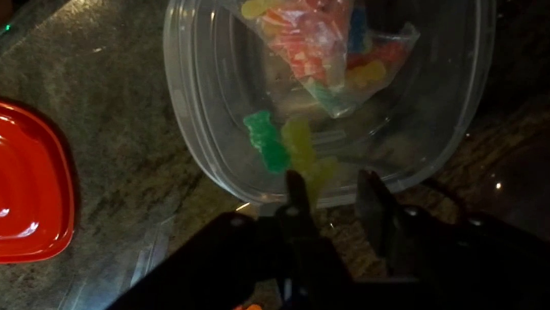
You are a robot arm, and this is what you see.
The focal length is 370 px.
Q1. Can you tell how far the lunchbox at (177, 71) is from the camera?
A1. 19.3 centimeters

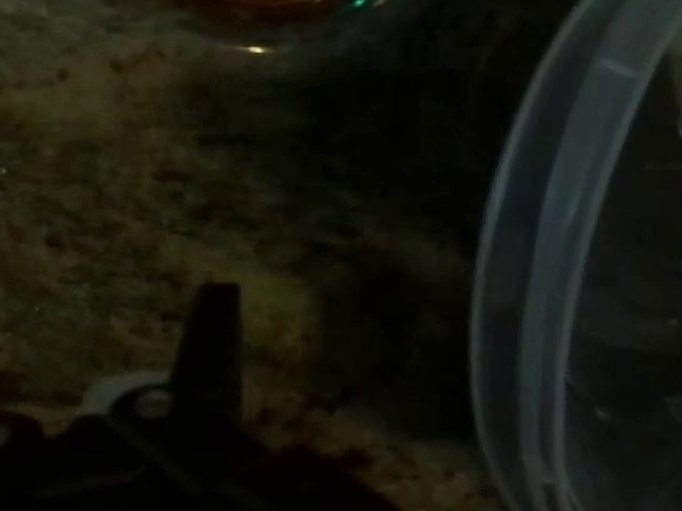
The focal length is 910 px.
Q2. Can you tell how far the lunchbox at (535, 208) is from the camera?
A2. 16.1 centimeters

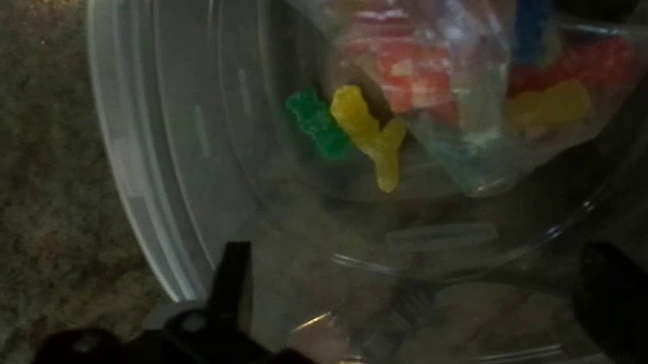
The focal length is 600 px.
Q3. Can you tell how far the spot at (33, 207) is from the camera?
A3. 23.7 centimeters

